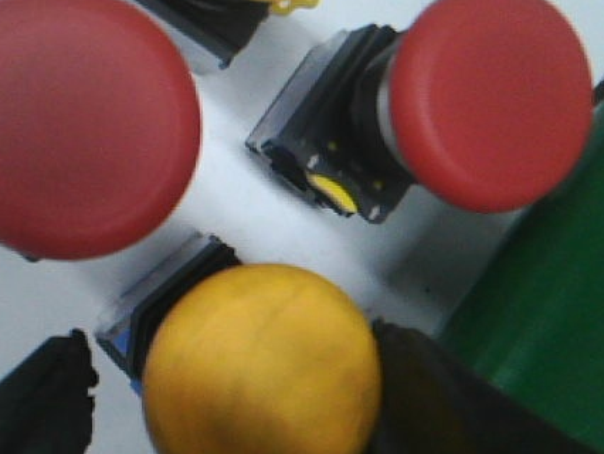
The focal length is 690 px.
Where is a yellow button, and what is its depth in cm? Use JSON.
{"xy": [263, 385], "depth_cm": 10.6}
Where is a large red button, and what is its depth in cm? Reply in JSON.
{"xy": [61, 124], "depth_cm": 9.5}
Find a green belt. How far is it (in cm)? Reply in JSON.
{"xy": [583, 321], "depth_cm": 13.0}
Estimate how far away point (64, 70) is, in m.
0.095
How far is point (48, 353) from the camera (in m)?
0.113
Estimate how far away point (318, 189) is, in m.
0.156
